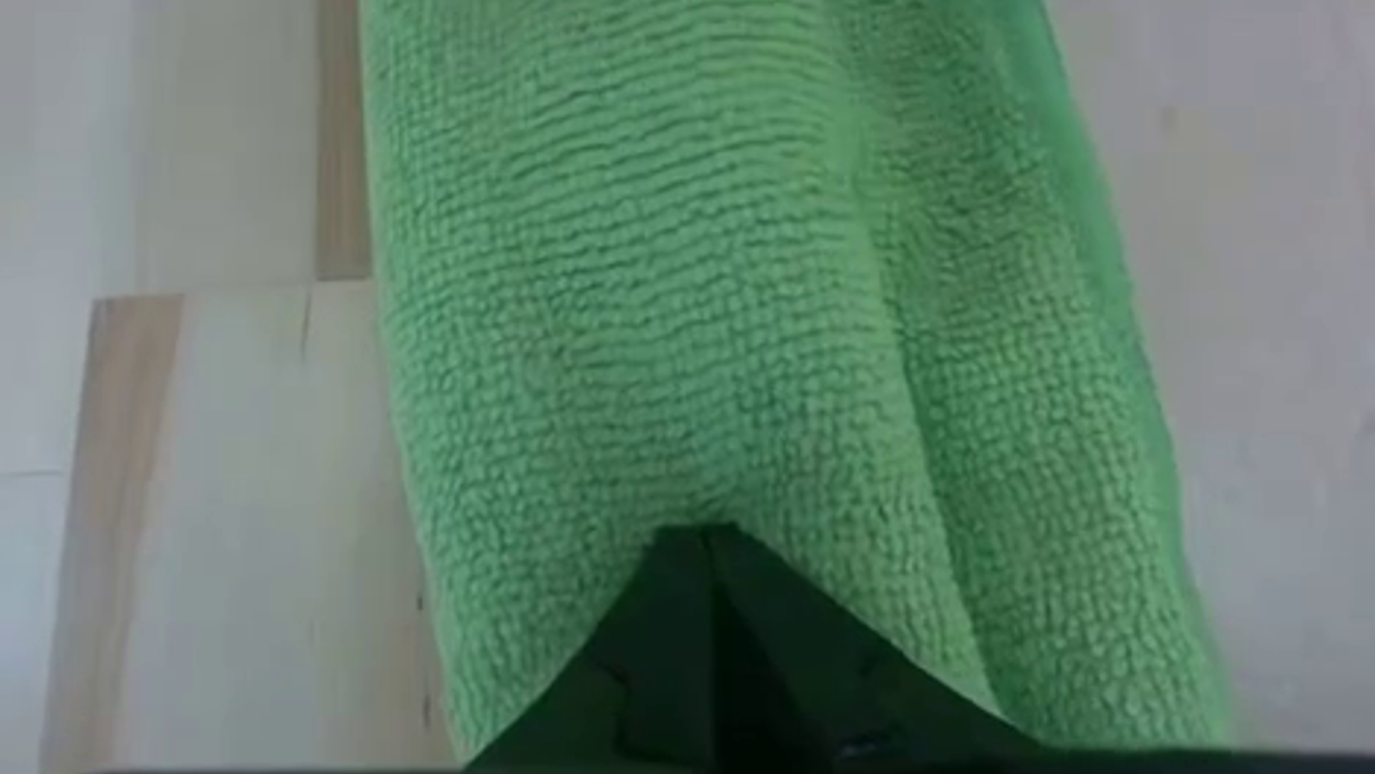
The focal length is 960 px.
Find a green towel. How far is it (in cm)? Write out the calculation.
Pixel: (751, 271)
Endpoints: (381, 319), (1128, 298)
Size in the image = sqrt((1128 - 381)^2 + (319 - 298)^2) = 747 px
True size ≈ 8.3 cm
Distance = focal length * true size / size in the image = 960 * 8.3 / 747 = 10.7 cm
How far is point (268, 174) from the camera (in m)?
0.118
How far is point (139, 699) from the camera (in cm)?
10.7
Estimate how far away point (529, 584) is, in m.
0.101
